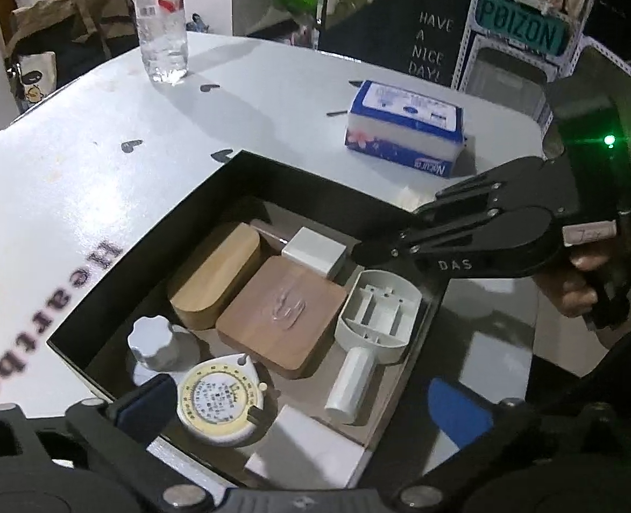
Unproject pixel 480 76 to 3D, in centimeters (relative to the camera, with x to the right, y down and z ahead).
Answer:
(63.6, -70.3, 135.1)

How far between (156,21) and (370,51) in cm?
131.2

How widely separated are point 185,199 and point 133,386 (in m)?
0.128

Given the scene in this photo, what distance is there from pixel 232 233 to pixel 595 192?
240mm

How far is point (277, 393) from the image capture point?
0.241 metres

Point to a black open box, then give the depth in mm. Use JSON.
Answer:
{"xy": [154, 258], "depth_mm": 248}

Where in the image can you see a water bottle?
(162,21)

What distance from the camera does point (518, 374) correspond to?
264 mm

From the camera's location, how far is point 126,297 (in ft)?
0.772

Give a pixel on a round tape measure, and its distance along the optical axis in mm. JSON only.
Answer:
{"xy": [221, 401], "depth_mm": 217}

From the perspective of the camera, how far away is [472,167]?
0.429 metres

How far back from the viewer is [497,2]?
3.696 feet

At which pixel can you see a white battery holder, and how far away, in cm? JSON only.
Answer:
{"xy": [377, 315], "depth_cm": 26.6}

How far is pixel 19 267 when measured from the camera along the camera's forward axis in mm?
290

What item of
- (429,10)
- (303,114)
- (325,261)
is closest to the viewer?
(325,261)

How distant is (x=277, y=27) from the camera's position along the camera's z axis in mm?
1707

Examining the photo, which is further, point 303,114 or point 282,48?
point 282,48

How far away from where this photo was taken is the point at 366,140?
0.406 m

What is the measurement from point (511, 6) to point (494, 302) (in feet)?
4.451

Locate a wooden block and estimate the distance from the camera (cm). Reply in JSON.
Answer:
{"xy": [215, 277], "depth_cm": 26.7}

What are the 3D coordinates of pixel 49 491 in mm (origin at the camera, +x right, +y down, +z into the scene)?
(-46, 39, 49)

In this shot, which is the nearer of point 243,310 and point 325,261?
point 243,310

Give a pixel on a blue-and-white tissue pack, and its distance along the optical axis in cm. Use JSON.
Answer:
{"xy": [404, 126], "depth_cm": 38.0}
